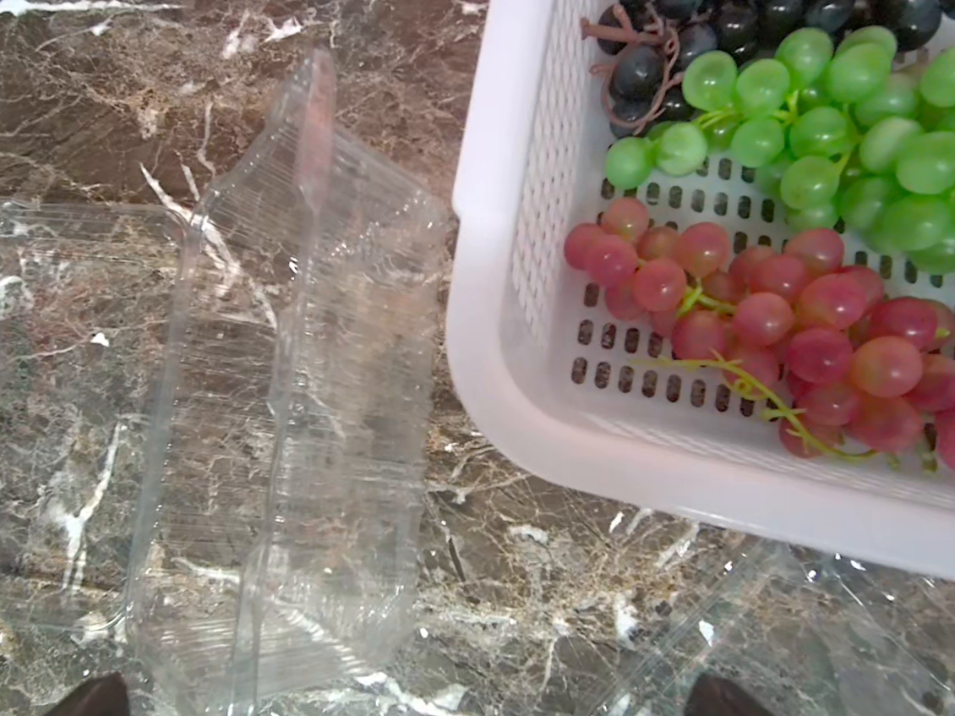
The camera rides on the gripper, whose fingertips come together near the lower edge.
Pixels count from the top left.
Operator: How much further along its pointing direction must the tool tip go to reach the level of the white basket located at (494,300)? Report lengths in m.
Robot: 0.081 m
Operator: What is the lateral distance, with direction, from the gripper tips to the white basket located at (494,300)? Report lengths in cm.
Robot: 2.4 cm to the right
